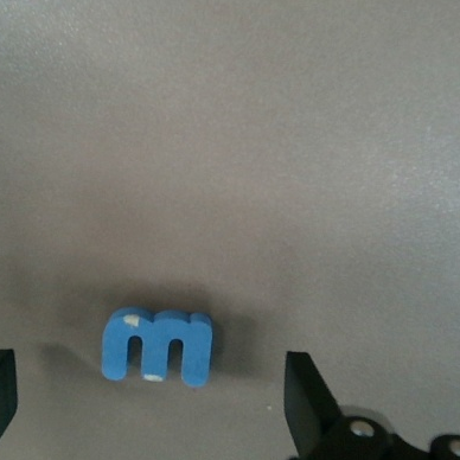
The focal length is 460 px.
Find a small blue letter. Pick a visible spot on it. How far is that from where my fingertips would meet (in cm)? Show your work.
Where the fingertips would meet: pixel (150, 378), depth ≈ 16.4 cm
Small blue letter: pixel (160, 328), depth ≈ 15.0 cm
Forward = object depth - fingertip depth = 15.0 - 16.4 = -1.4 cm
Right of the fingertips ≈ 0.4 cm
Down from the fingertips ≈ -2.2 cm
Distance = sqrt(forward^2 + right^2 + down^2) = sqrt((-1.4)^2 + 0.4^2 + (-2.2)^2) = 2.6 cm
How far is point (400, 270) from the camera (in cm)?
15.6
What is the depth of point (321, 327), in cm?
15.9
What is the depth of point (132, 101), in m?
0.149
